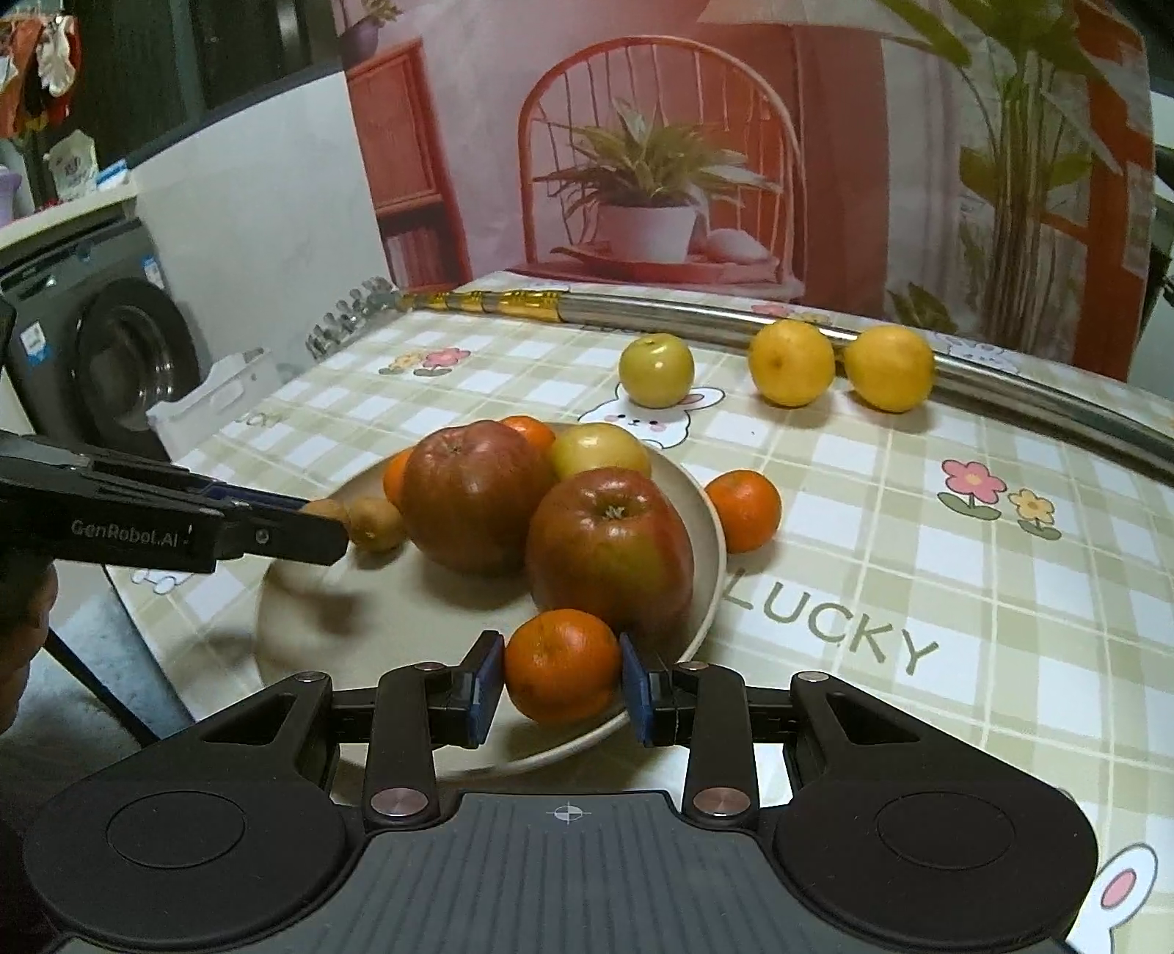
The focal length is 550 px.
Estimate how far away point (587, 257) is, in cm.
77.3
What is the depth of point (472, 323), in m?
0.531
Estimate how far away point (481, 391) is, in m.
0.397
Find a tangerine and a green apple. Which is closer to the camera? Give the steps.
Tangerine: at (562, 666), depth ≈ 13.1 cm
Green apple: at (655, 369), depth ≈ 32.2 cm
Compare the depths: 13.1 < 32.2
Closer to the camera: tangerine
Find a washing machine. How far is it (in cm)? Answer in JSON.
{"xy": [111, 353], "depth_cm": 100.5}
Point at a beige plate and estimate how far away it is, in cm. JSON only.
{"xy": [309, 617], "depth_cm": 22.5}
